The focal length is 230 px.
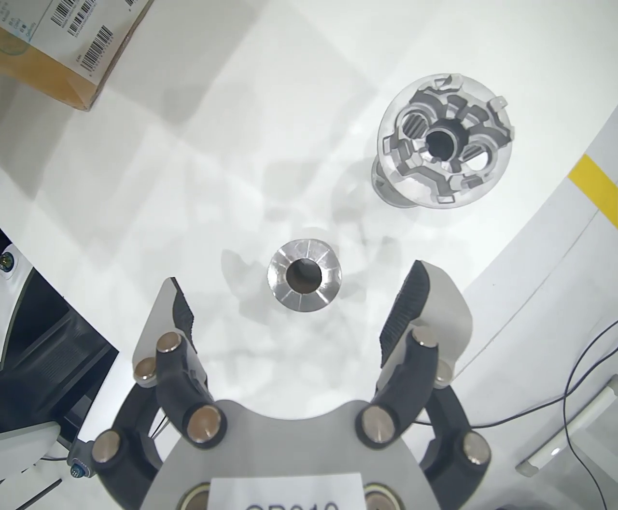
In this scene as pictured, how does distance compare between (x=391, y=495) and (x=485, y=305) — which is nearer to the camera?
(x=391, y=495)

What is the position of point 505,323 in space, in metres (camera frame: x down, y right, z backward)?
(0.200, 0.611, -0.686)

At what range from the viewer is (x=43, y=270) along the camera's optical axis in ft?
0.660

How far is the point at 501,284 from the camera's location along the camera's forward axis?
0.678 meters

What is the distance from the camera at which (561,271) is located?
0.660 metres

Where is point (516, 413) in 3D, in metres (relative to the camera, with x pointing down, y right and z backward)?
(0.499, 0.688, -0.708)

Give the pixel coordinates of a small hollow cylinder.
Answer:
(304, 282)

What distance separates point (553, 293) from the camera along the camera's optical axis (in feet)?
2.196

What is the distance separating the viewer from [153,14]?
16.5cm

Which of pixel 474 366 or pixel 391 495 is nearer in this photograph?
pixel 391 495

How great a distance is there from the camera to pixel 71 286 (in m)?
0.202

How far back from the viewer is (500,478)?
2.462 ft

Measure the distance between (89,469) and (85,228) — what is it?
690 millimetres

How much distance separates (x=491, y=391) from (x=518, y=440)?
9.00 inches

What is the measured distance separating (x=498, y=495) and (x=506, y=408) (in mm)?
375

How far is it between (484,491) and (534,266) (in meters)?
0.806

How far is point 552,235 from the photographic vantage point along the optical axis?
2.144ft
